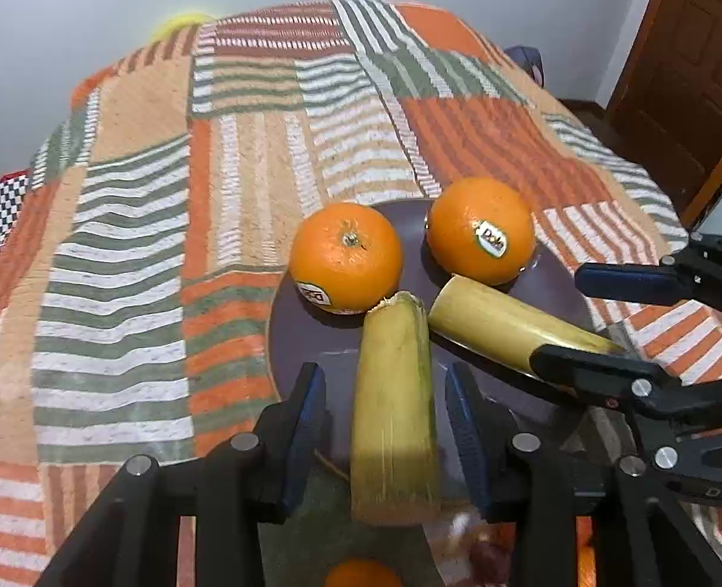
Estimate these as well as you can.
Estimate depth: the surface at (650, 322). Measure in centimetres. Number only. 21.6
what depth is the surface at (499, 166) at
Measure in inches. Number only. 11.6
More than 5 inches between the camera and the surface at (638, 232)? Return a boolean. true
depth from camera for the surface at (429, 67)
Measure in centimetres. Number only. 37.9
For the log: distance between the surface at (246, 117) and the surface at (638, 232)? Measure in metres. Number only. 0.391
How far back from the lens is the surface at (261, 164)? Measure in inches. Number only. 12.0
